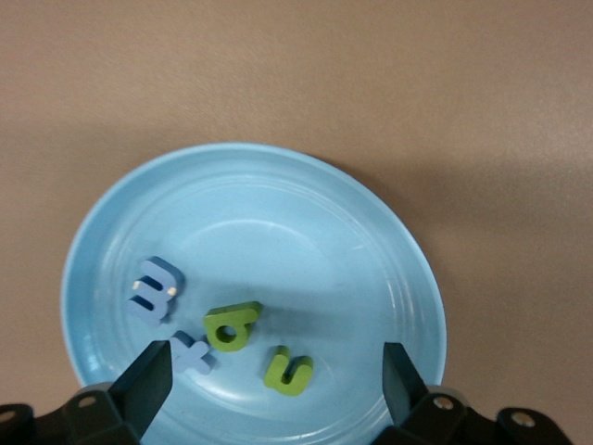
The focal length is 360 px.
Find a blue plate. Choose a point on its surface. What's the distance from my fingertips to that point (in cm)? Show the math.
Where the fingertips would meet: at (276, 362), depth ≈ 16.4 cm
Blue plate: at (266, 224), depth ≈ 19.0 cm
Ahead = object depth - fingertip depth = 19.0 - 16.4 = 2.6 cm
Right of the fingertips ≈ -0.7 cm
Down from the fingertips ≈ -6.3 cm
Total distance = sqrt(ahead^2 + right^2 + down^2) = sqrt(2.6^2 + (-0.7)^2 + (-6.3)^2) = 6.9 cm
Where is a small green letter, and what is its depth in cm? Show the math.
Position in the image: (235, 317)
Edges: (230, 305), (239, 350)
Apparent size = sqrt((239 - 230)^2 + (350 - 305)^2) = 46 px
Physical size ≈ 2.5 cm
Distance = focal length * physical size / apparent size = 360 * 2.5 / 46 = 19.6 cm
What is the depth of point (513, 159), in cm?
17.3
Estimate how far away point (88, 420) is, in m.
0.095
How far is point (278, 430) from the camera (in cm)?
21.4
